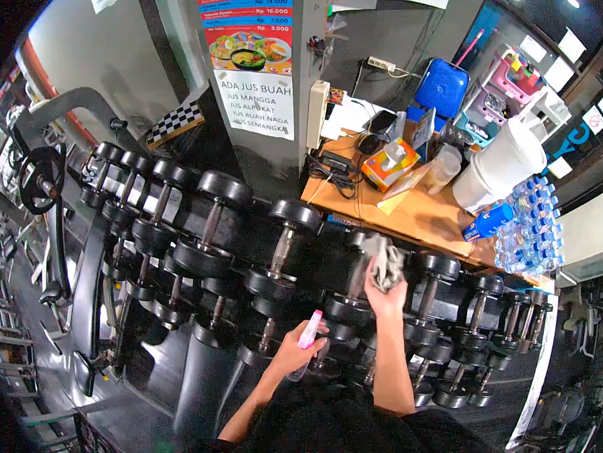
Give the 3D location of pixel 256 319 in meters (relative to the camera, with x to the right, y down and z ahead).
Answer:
(-0.179, 0.351, 0.826)

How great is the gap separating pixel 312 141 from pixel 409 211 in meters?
0.412

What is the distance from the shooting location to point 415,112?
4.801 ft

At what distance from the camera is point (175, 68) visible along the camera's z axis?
704 millimetres

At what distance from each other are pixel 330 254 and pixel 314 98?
0.437 meters

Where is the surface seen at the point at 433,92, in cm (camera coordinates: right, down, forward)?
(91.6, -98.0, 125.5)

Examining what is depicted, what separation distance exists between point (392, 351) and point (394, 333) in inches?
1.43

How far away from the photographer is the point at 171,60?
67.9cm

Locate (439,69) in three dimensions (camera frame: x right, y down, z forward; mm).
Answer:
(930, -1122, 1132)

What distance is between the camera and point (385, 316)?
0.401 meters

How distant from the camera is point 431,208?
0.747 meters

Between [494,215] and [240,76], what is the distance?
0.825 m

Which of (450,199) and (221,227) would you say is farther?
(450,199)

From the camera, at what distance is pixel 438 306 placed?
58.8 centimetres

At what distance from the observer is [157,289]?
909mm

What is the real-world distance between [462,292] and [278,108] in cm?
76.3

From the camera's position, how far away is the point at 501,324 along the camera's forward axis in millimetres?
540

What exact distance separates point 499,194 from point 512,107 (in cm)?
119.4

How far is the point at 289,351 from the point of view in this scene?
40.3 centimetres
